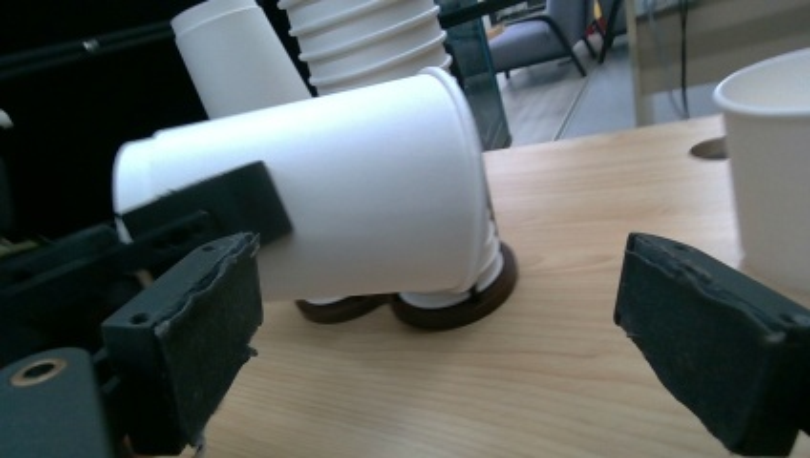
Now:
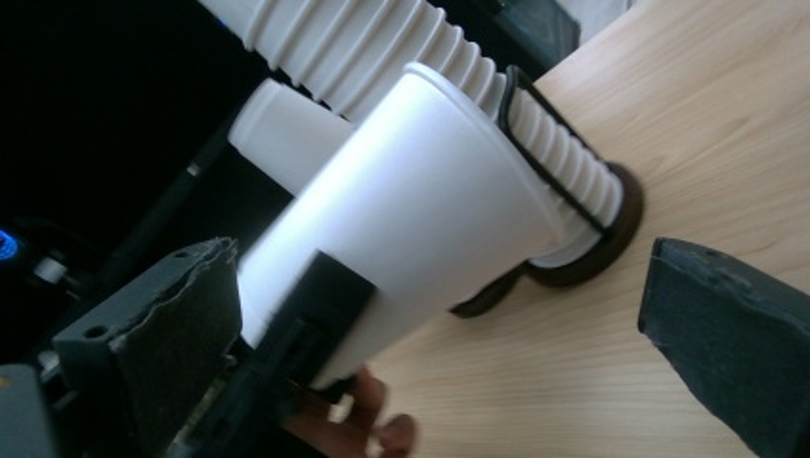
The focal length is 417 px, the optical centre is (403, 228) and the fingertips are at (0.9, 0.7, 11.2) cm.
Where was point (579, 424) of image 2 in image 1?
[376, 452]
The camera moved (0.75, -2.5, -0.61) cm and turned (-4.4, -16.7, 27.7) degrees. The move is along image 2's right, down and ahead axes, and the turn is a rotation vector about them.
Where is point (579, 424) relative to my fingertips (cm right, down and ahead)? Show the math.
Match in image 1: (376, 452)
Lens distortion: small
Corrected for the turn = (376, 452) rotated by (4.4, 16.7, -27.7) degrees = (597, 383)
Disparity in y = 383 - 424 = -41 px
Pixels from centre = 383 - 228 = 155 px
Depth = (focal length × move down - pixels from centre × move ahead) / disparity = (417 × (-2.5) - 155 × (-0.61)) / (-41) = (-1042.5 - (-94.55)) / (-41) = -947.95 / (-41) = 23.1 cm
Right of the camera ≈ 9.9 cm
Down from the camera ≈ 11.0 cm
From the fingertips = (right, down, depth) - fingertips = (9.9, 11.0, 23.1) - (0.9, 0.7, 11.2) = (9.0, 10.3, 11.9) cm
Between the fingers? no
